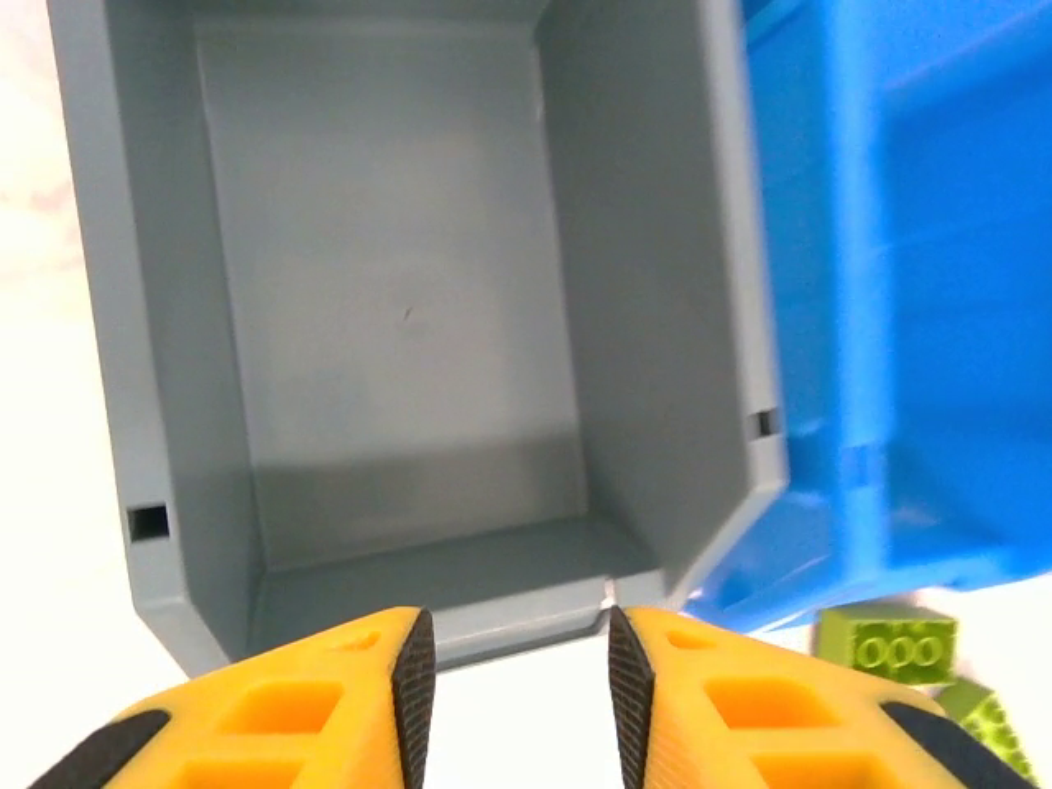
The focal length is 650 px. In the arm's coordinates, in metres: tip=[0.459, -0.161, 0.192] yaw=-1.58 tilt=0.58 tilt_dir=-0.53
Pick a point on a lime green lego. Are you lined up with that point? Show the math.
Lime green lego: at (896, 641)
Spot straight below the gripper: (387, 505)
Offset right in the picture ≈ 0.228 m
Offset up in the picture ≈ -0.070 m
Picture right, in the arm's axes = (cos(yaw), sin(yaw)) = (cos(-1.58), sin(-1.58)) = (-0.009, -1.000)
Picture up, in the arm's axes = (-sin(yaw), cos(yaw)) = (1.000, -0.009)
Move = offset right × picture right + offset up × picture up = 0.228 × (-0.009, -1.000) + (-0.070) × (1.000, -0.009) = (-0.072, -0.227) m
New position = tip + move = (0.459, -0.161) + (-0.072, -0.227) = (0.387, -0.388) m
Length of the move = √((-0.072)² + (-0.227)²) = 0.238 m
Lined up (within 0.02 m)? 0.238 ≥ 0.02, so no
